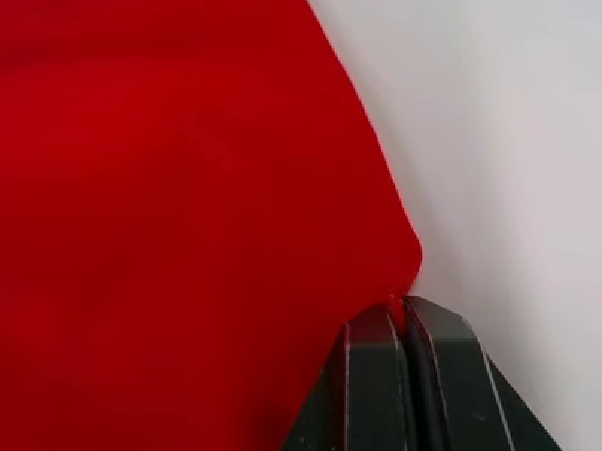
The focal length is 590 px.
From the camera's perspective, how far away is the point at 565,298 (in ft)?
0.33

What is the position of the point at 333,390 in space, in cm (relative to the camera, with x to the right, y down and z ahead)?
(0.4, 2.0, 6.9)

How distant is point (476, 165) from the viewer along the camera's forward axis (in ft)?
0.37

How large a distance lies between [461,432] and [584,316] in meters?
0.05

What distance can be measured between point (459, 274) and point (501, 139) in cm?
2.9

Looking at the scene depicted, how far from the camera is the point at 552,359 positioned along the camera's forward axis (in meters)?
0.10

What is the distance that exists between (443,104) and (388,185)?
2.9 centimetres

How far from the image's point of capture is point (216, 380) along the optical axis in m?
0.09

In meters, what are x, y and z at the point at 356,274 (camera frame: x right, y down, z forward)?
(0.009, 0.008, 0.094)

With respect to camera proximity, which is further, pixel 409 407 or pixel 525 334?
pixel 525 334

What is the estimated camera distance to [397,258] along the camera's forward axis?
95mm

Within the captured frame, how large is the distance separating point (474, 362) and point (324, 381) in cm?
1.9

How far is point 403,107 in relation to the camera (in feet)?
0.40

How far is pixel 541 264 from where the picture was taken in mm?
103

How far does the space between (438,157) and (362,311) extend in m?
0.04

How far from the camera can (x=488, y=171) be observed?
112 millimetres

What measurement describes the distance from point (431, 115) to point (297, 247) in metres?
0.04

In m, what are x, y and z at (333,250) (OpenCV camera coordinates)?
(0.005, 0.004, 0.097)

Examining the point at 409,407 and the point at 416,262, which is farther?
the point at 416,262

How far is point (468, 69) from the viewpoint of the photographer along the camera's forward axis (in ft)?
0.40
